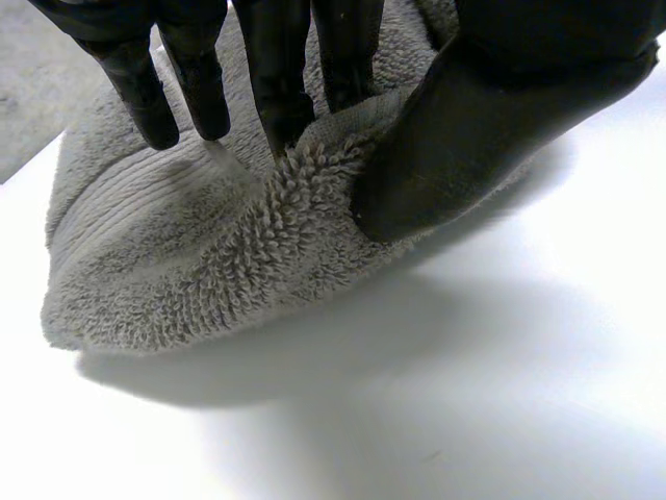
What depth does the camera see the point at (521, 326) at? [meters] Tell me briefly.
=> The point at (521, 326) sits 0.151 m from the camera.
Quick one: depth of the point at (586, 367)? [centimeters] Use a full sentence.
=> In this image, the depth of the point at (586, 367) is roughly 13.7 cm.
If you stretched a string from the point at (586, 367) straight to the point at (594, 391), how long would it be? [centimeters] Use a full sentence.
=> A straight line from the point at (586, 367) to the point at (594, 391) would be 0.8 cm long.
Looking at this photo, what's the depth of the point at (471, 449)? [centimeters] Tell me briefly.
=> The point at (471, 449) sits 13.3 cm from the camera.
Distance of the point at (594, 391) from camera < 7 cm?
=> no
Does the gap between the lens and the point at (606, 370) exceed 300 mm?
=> no
